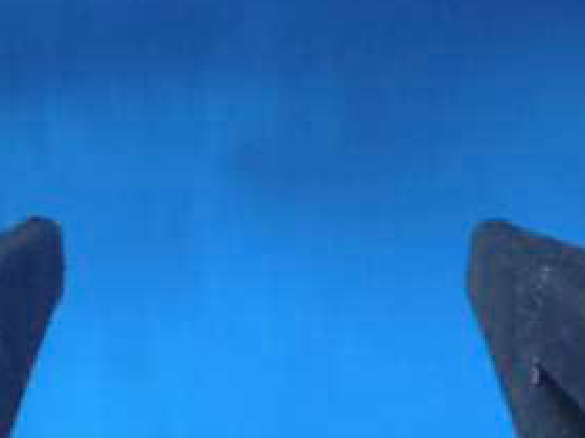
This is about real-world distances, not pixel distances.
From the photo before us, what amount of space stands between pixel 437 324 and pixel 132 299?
0.04 meters

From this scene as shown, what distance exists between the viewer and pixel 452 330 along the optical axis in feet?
0.66

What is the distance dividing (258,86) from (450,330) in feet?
0.15

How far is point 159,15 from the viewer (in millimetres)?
190

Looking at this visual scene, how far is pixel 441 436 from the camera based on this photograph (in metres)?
0.20

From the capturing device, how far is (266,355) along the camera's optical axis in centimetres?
20.1

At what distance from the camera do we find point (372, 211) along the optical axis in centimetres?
19.7

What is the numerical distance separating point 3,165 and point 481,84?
0.227ft

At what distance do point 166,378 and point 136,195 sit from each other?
28 millimetres

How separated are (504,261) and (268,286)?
0.06 meters

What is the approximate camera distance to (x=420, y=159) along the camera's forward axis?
0.644ft

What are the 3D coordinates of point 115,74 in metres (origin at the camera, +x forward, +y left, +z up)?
(0.191, 0.025, 0.021)

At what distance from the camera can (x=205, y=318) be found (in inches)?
7.83

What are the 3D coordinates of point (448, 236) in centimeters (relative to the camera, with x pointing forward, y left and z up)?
(19.9, -2.3, -0.3)

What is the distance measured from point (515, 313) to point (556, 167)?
0.193 feet

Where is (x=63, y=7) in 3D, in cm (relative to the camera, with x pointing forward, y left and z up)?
(18.9, 3.2, 3.0)

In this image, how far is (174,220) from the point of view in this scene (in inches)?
7.70

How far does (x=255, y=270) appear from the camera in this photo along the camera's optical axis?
0.20 metres
